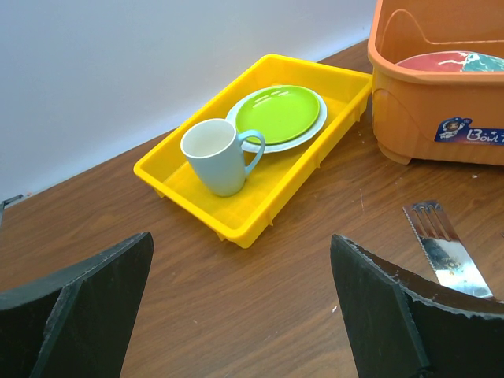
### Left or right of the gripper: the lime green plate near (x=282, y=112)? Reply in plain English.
To line up with the lime green plate near (x=282, y=112), the gripper must shift right.

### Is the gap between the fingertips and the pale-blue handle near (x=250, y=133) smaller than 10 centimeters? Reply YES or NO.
NO

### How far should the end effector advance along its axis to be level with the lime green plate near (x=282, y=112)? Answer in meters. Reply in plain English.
The gripper's remaining advance to be level with the lime green plate near (x=282, y=112) is 0.384 meters.

